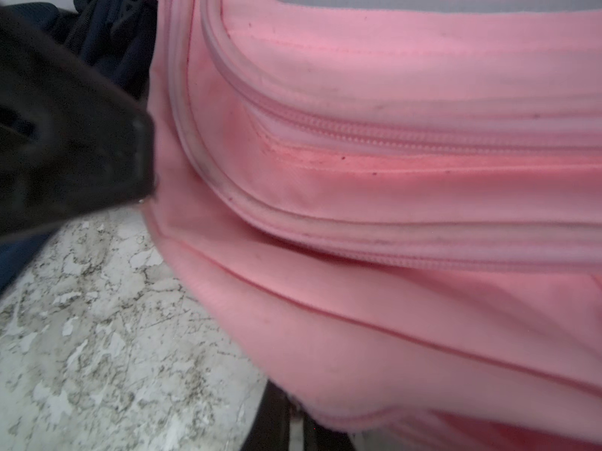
Query: How far away does pixel [92, 414] sit from the point where this was shot?
[A] 0.120 meters
[B] 0.182 meters
Result: [A] 0.120 meters
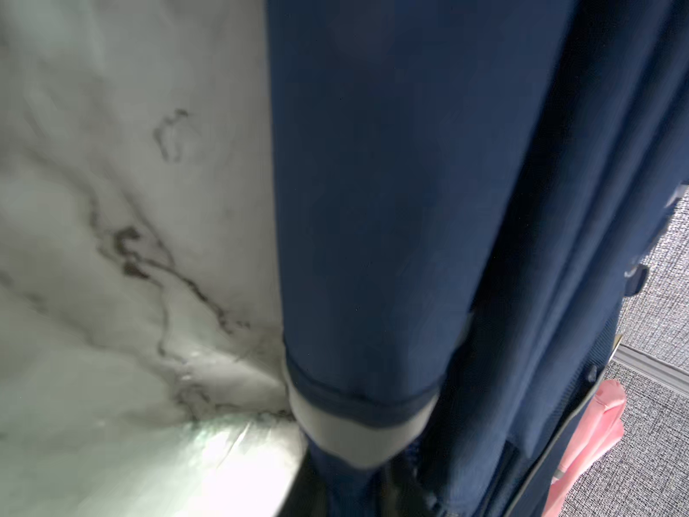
Query: How far away does pixel [228, 438] sit from the point where this was shot?
[A] 0.045 meters
[B] 0.078 meters
[C] 0.026 meters
Result: [B] 0.078 meters
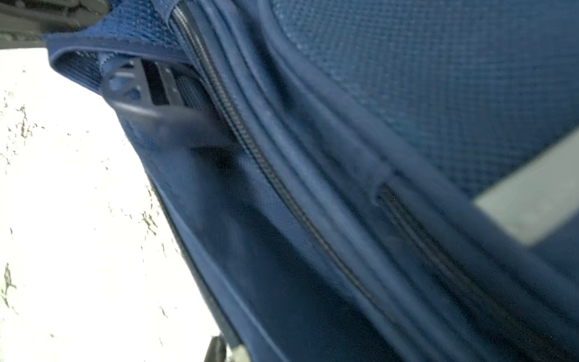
Query: How far away does pixel [149, 22] sit from the point where this was shot?
[A] 1.098 meters
[B] 0.239 meters
[C] 0.112 meters
[D] 0.513 meters
Result: [C] 0.112 meters
